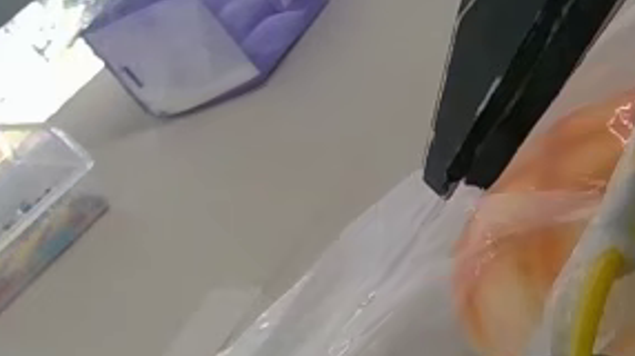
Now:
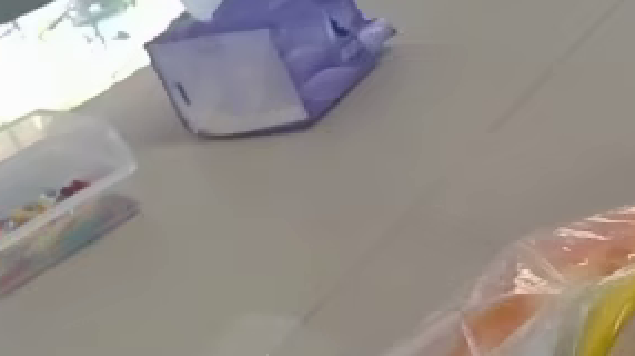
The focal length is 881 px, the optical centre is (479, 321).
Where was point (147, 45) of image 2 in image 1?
[84, 35]
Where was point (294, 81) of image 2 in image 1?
[234, 37]
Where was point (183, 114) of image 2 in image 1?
[139, 98]
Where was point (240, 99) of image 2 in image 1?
[189, 69]
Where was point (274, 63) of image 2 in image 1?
[209, 23]
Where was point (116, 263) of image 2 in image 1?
[91, 265]
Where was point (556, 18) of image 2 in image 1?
out of view
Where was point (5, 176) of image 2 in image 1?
out of view
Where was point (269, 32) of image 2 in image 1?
out of view
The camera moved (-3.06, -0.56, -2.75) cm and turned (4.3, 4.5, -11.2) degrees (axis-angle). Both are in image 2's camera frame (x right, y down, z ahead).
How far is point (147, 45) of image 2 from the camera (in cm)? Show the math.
Match in image 1: (84, 35)
Lens distortion: small
Corrected for the turn = (84, 35) rotated by (-4.3, -4.5, 11.2) degrees = (68, 19)
Parallax in x = 68 − 147 = -79 px
Pixels from centre = 68 − 479 = -411 px
Depth = (focal length × move right − pixels from centre × move ahead) ÷ parallax = (881 × (-3.06) − (-411) × (-2.75)) ÷ (-79) = (-2695.86 − 1130.25) ÷ (-79) = -3826.11 ÷ (-79) = 48.4 cm
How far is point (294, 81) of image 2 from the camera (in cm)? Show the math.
Match in image 1: (234, 37)
Lens distortion: small
Corrected for the turn = (234, 37) rotated by (-4.3, -4.5, 11.2) degrees = (219, 54)
Parallax in x = 219 − 294 = -75 px
Pixels from centre = 219 − 479 = -260 px
Depth = (focal length × move right − pixels from centre × move ahead) ÷ parallax = (881 × (-3.06) − (-260) × (-2.75)) ÷ (-75) = (-2695.86 − 715) ÷ (-75) = -3410.86 ÷ (-75) = 45.5 cm
